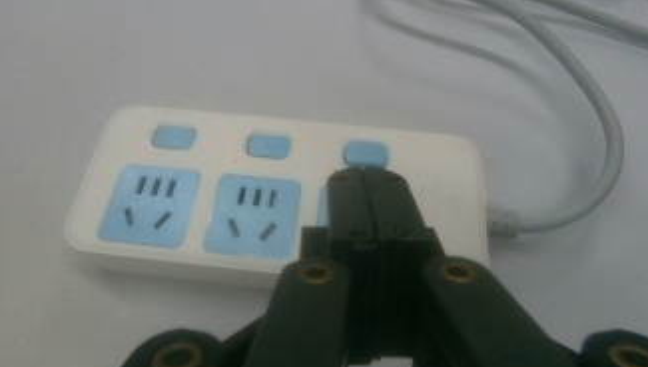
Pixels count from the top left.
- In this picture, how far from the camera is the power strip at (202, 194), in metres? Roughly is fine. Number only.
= 0.18
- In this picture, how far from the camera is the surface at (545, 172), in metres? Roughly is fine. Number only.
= 0.22
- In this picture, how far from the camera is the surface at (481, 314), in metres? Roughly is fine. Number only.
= 0.06
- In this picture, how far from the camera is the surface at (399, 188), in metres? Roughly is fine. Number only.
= 0.11
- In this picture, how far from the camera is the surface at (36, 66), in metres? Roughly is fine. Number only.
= 0.24
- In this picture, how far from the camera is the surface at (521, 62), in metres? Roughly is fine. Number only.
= 0.25
